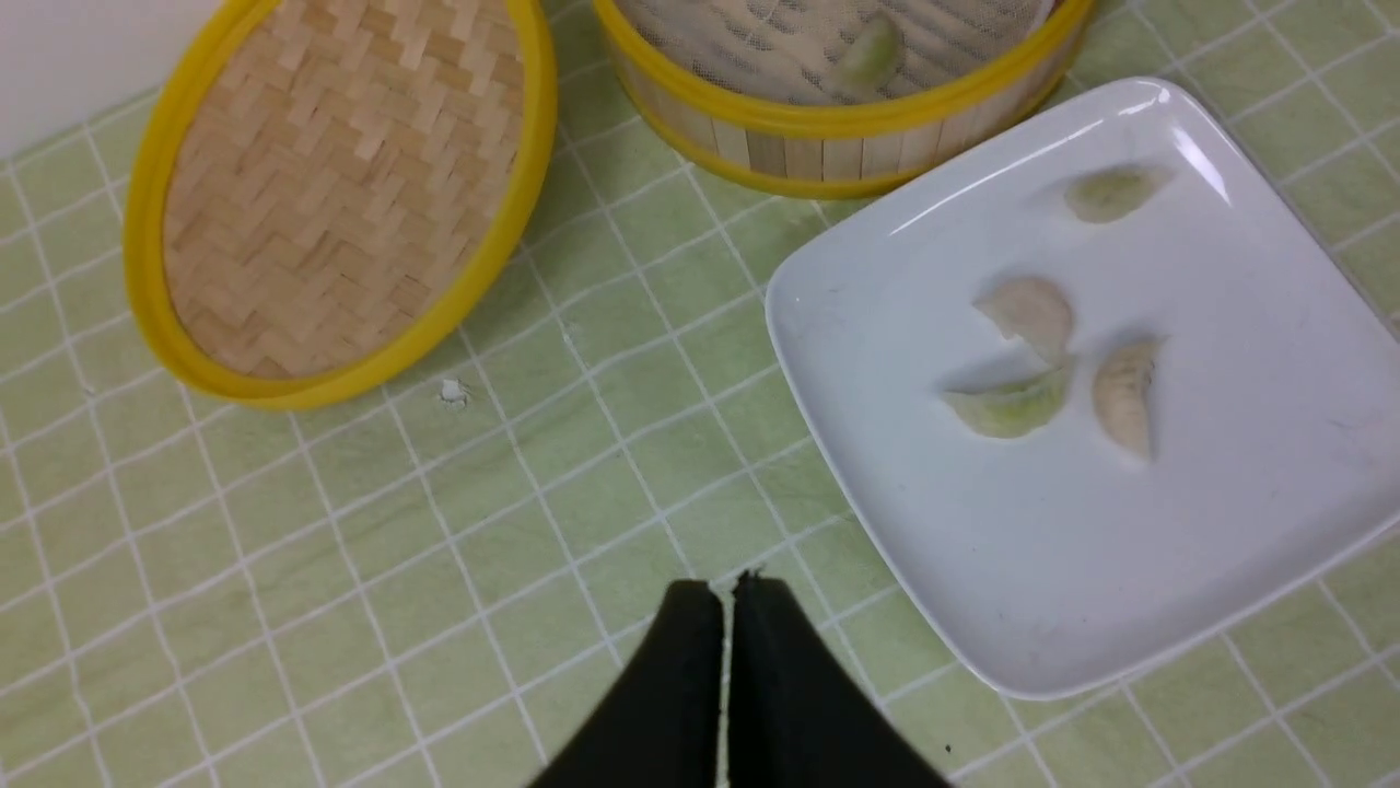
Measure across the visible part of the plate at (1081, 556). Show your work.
Actual size ≈ 23.8 cm
Edges: (969, 152), (1236, 619)
Size in pixels = sqrt((1236 - 969)^2 + (619 - 152)^2) = 538 px
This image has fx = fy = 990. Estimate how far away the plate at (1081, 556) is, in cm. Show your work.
Depth = focal length * actual size / size in pixels = 990 * 23.8 / 538 = 43.8 cm
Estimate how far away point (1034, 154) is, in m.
0.477
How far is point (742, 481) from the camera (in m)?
0.464
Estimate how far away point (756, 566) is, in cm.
45.2
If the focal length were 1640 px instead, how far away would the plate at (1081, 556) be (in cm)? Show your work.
Depth = focal length * actual size / size in pixels = 1640 * 23.8 / 538 = 72.6 cm
